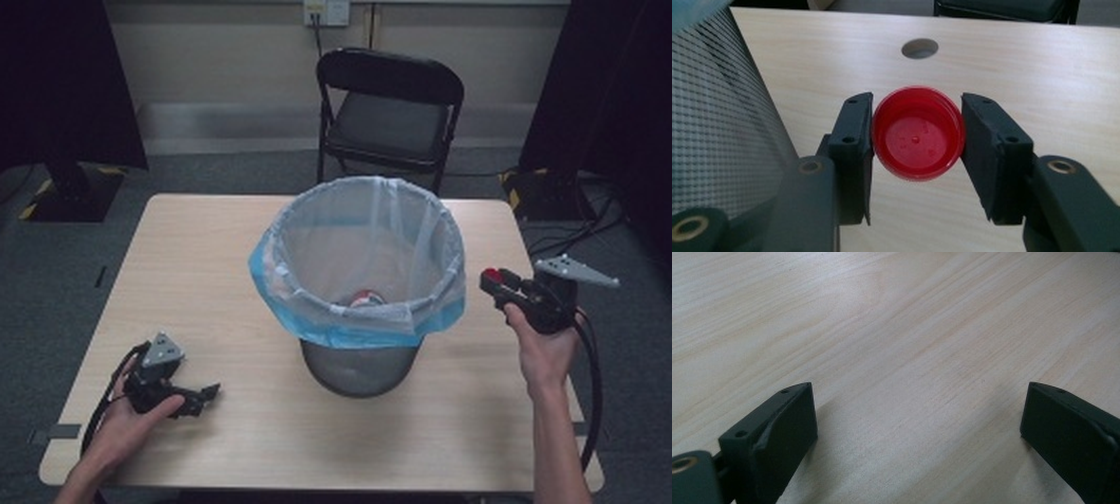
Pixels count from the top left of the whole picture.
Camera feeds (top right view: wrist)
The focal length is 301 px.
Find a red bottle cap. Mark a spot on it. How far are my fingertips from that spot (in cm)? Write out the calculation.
Where the fingertips would meet: at (914, 116), depth ≈ 11.2 cm
Red bottle cap: at (916, 134), depth ≈ 9.8 cm
Ahead = object depth − fingertip depth = 9.8 − 11.2 = -1.4 cm
Right of the fingertips ≈ 0.0 cm
Down from the fingertips ≈ 0.5 cm
Distance = √(ahead² + right² + down²) = √((-1.4)² + 0.0² + 0.5²) = 1.5 cm
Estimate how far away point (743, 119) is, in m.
0.166
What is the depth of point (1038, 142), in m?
0.267
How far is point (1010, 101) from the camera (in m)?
0.308
